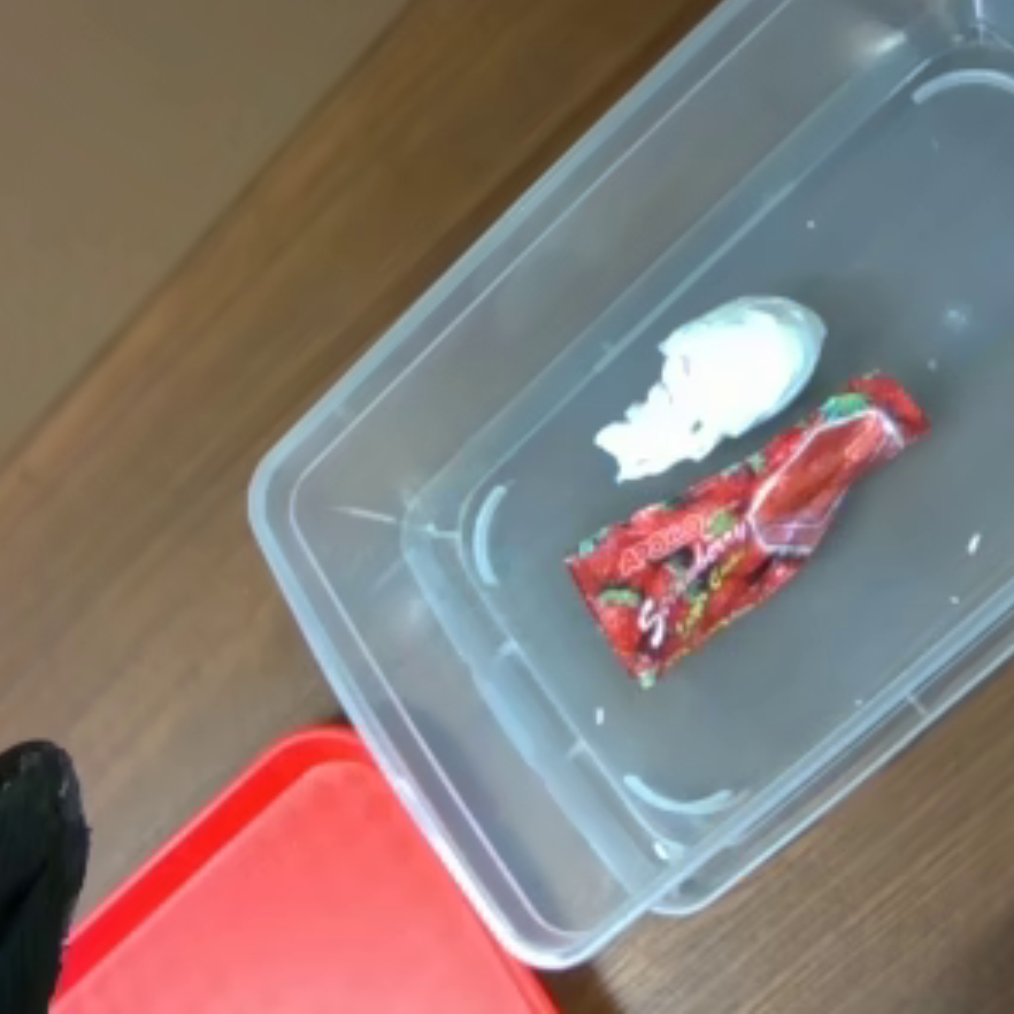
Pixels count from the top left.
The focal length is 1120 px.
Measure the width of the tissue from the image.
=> approx. 1.7 inches
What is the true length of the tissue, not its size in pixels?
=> approx. 3.6 inches
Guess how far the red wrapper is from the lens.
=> approx. 15.4 inches
